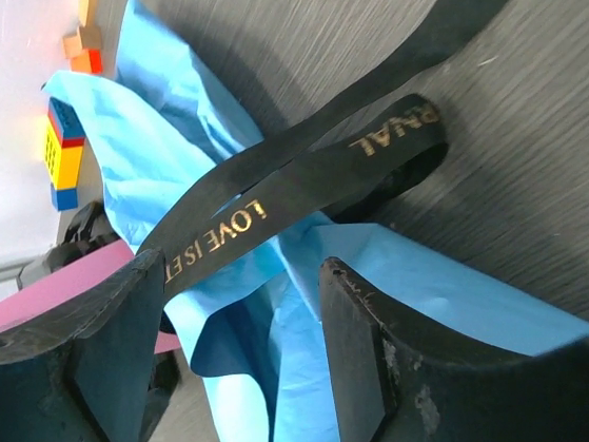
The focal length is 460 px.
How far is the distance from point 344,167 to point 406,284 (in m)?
0.054

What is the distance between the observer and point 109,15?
47.6 centimetres

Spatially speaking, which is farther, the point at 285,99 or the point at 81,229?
the point at 81,229

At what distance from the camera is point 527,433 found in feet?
0.156

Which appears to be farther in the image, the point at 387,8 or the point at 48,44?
the point at 48,44

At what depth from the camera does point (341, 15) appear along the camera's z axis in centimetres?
25.5

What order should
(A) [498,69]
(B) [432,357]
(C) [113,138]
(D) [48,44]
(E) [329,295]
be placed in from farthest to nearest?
(D) [48,44] → (C) [113,138] → (A) [498,69] → (E) [329,295] → (B) [432,357]

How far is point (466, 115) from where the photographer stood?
8.57 inches

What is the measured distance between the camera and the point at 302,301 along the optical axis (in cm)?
19.7

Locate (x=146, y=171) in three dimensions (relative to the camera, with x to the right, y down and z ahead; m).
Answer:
(-0.095, -0.032, 0.284)

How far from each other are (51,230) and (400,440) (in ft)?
3.115

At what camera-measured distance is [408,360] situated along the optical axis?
0.229ft

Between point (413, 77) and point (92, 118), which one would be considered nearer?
point (413, 77)

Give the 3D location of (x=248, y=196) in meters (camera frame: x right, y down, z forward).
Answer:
(-0.021, -0.011, 0.203)

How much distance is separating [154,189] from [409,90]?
0.158 metres

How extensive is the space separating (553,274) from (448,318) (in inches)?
3.13

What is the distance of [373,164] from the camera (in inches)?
7.78

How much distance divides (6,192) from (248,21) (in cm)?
60.9

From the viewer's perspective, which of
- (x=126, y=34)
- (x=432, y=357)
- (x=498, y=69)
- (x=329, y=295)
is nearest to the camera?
(x=432, y=357)

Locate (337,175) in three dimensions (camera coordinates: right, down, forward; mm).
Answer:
(18, -19, 195)

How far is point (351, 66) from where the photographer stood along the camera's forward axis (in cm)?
25.8

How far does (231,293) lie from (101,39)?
42.5cm

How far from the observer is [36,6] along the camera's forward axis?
48.4 cm
